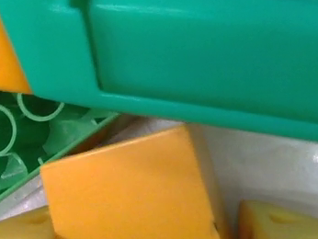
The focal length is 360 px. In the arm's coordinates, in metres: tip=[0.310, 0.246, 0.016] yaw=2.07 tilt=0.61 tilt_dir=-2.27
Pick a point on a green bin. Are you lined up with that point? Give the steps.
Green bin: at (249, 55)
Going straight down, the gripper lands at: (159, 218)
Offset right in the picture ≈ 0.022 m
Offset up in the picture ≈ 0.035 m
Picture right, in the arm's axes = (cos(yaw), sin(yaw)) = (cos(2.07), sin(2.07)) = (-0.479, 0.878)
Picture up, in the arm's axes = (-sin(yaw), cos(yaw)) = (-0.878, -0.479)
Move = offset right * picture right + offset up * picture up = 0.022 * (-0.479, 0.878) + 0.035 * (-0.878, -0.479) = (-0.041, 0.003) m
New position = tip + move = (0.310, 0.246) + (-0.041, 0.003) = (0.269, 0.249) m
Distance to move = sqrt((-0.041)^2 + 0.003^2) = 0.041 m
Lined up (within 0.02 m)? 0.041 >= 0.02, so no
